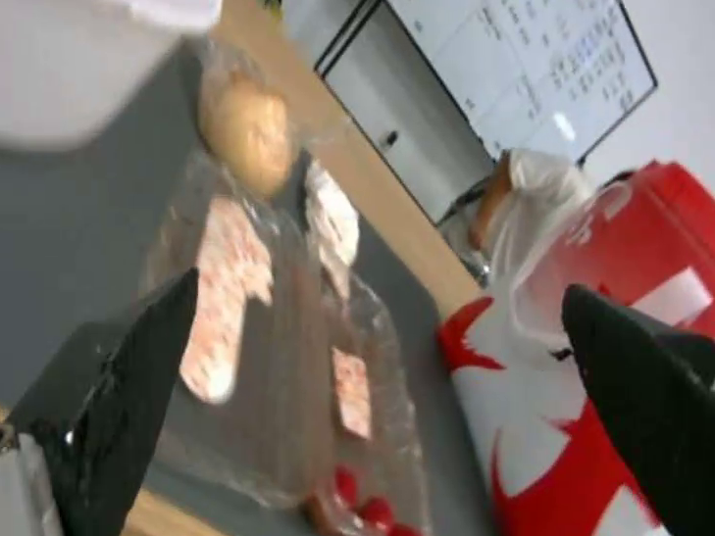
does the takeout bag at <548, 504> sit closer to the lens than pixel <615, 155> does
Yes.
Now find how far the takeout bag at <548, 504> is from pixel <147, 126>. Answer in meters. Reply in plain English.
Measured point to point, pixel <147, 126> and the takeout bag at <548, 504> are 0.41 meters apart.
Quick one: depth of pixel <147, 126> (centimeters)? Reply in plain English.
Looking through the camera, pixel <147, 126> is about 33 centimeters away.
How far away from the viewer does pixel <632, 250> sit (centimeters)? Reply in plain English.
Relative to the camera, pixel <632, 250> sits at a depth of 40 centimeters.
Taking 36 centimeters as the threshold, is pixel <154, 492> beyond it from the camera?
No.
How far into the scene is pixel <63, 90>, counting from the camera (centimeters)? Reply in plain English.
From where the picture was taken, pixel <63, 90> is about 22 centimeters away.
